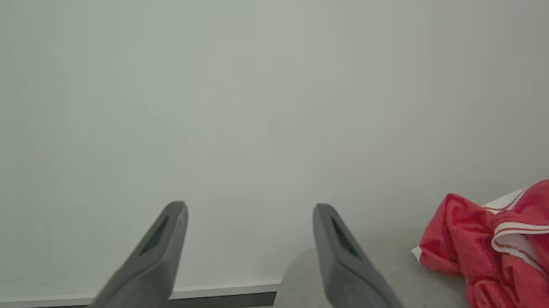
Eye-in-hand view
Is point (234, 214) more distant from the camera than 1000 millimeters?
No
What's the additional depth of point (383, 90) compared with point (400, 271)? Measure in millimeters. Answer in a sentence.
Relative to point (400, 271), point (383, 90) is further back by 270 millimeters.
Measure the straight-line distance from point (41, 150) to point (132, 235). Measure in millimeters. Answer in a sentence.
Point (41, 150) and point (132, 235) sit about 240 millimeters from each other.
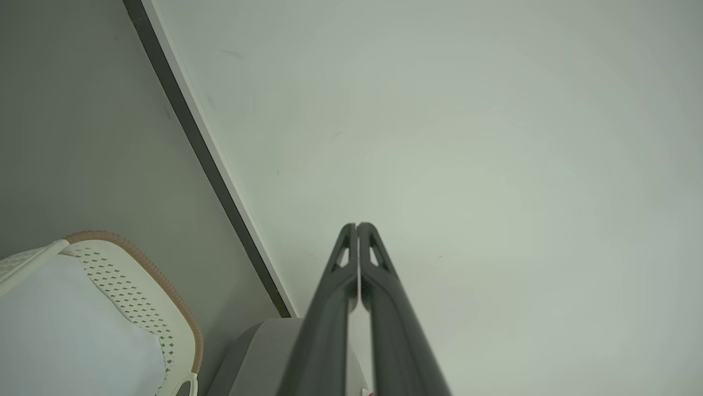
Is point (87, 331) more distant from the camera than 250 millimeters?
Yes
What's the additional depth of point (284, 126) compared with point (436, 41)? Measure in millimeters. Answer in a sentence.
Relative to point (436, 41), point (284, 126) is further back by 118 millimeters.
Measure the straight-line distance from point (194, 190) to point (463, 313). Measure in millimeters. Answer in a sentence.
Point (194, 190) and point (463, 313) sit about 921 millimeters from each other.
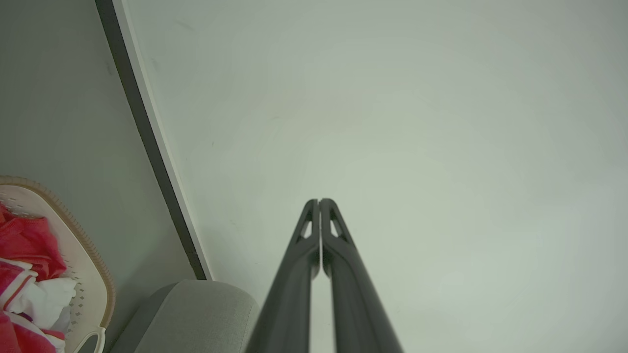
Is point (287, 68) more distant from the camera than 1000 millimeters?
No
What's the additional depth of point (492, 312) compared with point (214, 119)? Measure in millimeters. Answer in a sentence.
Relative to point (214, 119), point (492, 312) is further back by 393 millimeters.
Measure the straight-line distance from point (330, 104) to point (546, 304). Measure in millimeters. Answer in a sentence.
Point (330, 104) and point (546, 304) sit about 1256 millimeters from each other.
